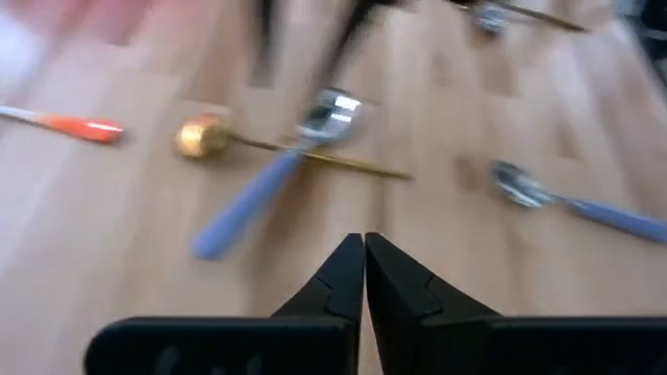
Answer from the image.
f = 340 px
Q: Depth estimate for the spot at (245, 296), please.
A: 0.199m
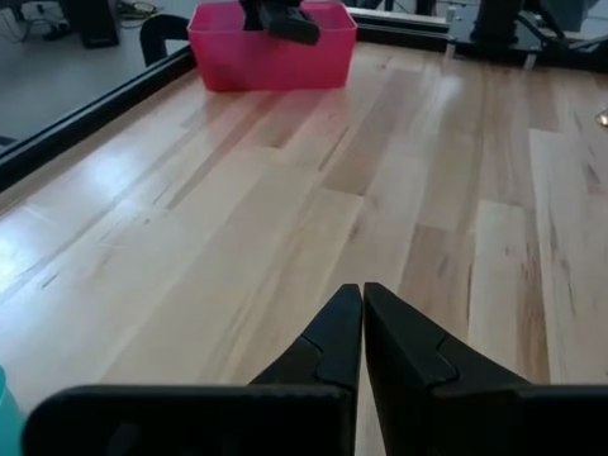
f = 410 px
Q: Depth estimate for the spot at (167, 185), please.
A: 0.345m
